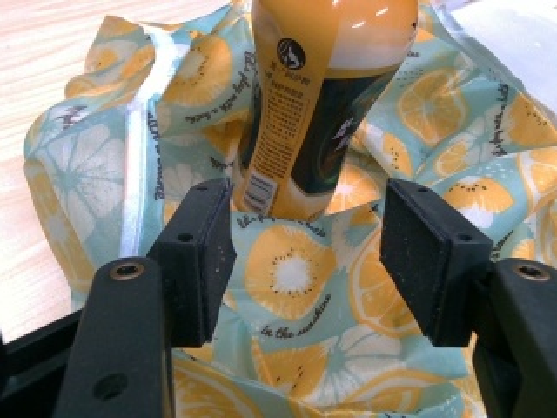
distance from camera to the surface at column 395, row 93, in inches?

Roughly 9.2 inches.

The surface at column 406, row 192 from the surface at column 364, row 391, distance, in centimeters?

Roughly 6.1 centimeters.

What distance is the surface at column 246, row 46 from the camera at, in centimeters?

Roughly 19.5 centimeters.

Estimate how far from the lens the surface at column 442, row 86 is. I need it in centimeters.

Roughly 23.2 centimeters.

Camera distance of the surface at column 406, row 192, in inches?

Roughly 3.9 inches.

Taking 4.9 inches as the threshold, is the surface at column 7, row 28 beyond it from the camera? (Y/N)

Y.

